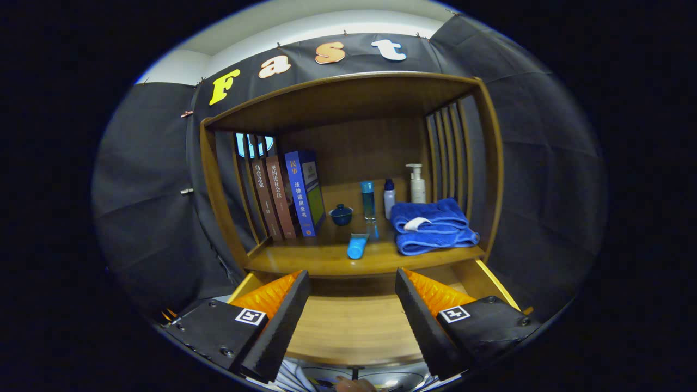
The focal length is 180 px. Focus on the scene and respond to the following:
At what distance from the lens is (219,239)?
3.601 ft

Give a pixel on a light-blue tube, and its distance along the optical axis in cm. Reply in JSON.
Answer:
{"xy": [357, 246], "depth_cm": 37.0}

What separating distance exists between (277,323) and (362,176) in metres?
0.567

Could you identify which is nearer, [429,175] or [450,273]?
[450,273]

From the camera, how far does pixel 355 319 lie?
314 millimetres

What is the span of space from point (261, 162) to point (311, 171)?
0.504 feet

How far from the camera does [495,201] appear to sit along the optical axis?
240 millimetres

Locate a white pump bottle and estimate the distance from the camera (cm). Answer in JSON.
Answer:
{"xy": [416, 184], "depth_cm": 50.9}

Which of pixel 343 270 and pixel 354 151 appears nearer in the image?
pixel 343 270

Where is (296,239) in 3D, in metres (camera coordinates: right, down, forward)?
(-0.160, 0.118, 0.481)

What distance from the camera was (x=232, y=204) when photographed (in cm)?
101.0

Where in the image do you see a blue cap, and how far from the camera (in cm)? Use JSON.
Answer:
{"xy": [389, 185], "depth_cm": 53.2}

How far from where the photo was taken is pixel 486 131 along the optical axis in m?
0.218

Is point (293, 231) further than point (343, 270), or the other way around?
point (293, 231)

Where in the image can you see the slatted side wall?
[450,152]

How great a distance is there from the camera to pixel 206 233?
108.7 centimetres

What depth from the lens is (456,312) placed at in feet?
0.198

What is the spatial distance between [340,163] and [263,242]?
0.378m

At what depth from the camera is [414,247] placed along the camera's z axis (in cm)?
33.9

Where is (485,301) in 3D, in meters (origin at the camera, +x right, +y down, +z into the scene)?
(0.071, 0.061, 0.060)

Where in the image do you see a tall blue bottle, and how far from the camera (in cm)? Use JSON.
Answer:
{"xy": [368, 202], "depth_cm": 53.5}

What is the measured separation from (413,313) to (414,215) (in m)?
0.303

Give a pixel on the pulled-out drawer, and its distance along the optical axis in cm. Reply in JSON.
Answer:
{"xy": [354, 326], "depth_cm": 29.4}
